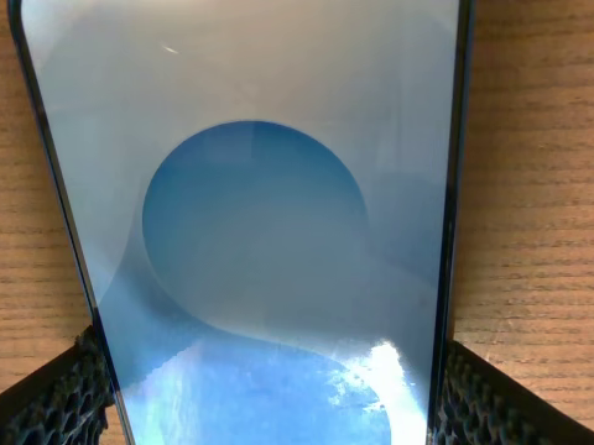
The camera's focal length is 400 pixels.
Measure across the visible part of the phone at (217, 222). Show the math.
Physical span ≈ 8.0 cm
Opposite edges: (66, 222), (454, 222)
Span in pixels = 454 - 66 = 388 px
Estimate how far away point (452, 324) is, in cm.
9.2
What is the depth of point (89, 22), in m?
0.07
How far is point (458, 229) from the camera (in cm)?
8.4
